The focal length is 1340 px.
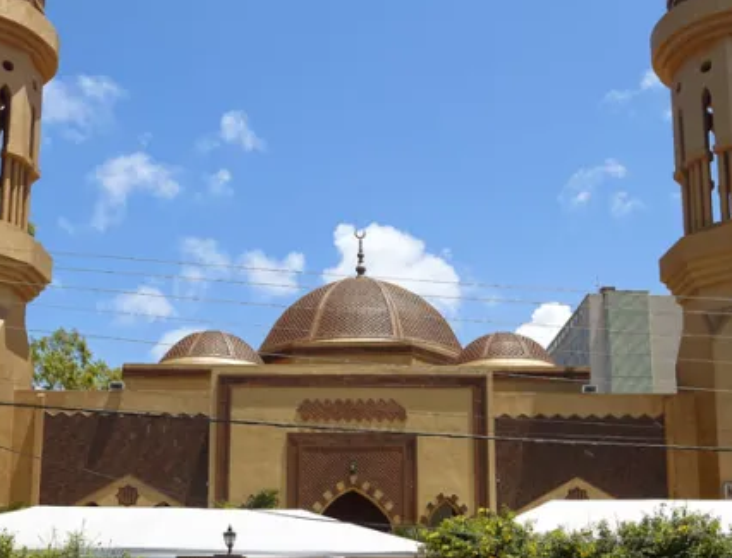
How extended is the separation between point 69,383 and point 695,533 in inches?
1276

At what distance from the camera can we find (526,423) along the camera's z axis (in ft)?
99.4

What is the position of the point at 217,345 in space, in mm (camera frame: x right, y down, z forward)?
(-4049, 1806, 36762)

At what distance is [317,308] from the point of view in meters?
37.4

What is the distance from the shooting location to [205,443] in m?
30.1

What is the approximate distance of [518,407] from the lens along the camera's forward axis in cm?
3048

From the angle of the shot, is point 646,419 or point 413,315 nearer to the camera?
point 646,419

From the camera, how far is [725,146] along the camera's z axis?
30.9m

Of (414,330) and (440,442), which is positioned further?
(414,330)

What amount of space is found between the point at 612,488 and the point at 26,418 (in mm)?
12922

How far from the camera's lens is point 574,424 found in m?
30.2

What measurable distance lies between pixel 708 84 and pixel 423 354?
10.5 meters

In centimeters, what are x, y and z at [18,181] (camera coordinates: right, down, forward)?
(-807, -228, 3102)

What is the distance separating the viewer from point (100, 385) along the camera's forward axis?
4827 centimetres

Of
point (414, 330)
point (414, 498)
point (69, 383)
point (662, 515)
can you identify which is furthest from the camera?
point (69, 383)

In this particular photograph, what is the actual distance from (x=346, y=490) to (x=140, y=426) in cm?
478

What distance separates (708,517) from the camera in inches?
695

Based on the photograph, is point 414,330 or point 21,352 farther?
point 414,330

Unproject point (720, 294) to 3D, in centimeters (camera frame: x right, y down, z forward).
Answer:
(797, 33, 3033)

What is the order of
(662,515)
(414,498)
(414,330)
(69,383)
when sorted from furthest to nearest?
(69,383) > (414,330) > (414,498) > (662,515)

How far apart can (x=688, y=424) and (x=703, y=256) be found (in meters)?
3.76

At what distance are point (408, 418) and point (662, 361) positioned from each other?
170 feet

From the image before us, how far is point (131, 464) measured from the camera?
29.8 meters
